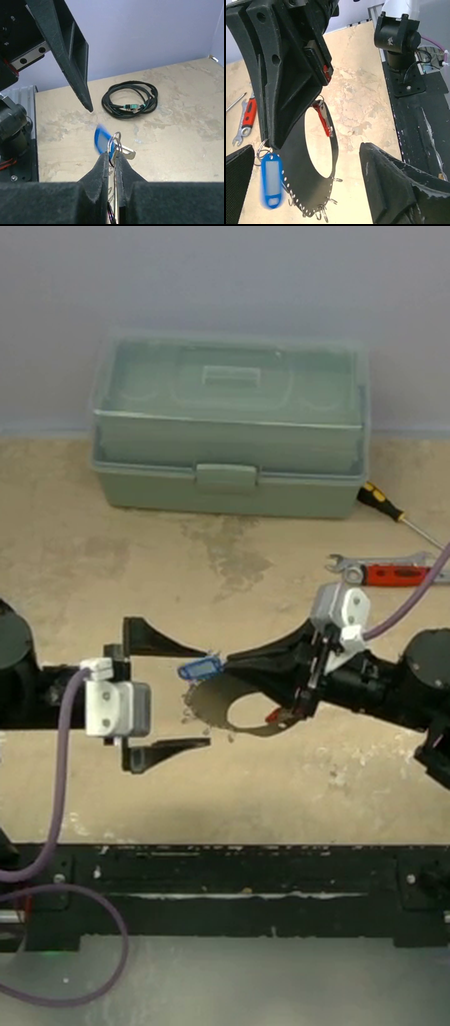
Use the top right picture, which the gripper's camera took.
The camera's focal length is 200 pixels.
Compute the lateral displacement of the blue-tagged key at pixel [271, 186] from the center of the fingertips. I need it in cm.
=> 3.7 cm left
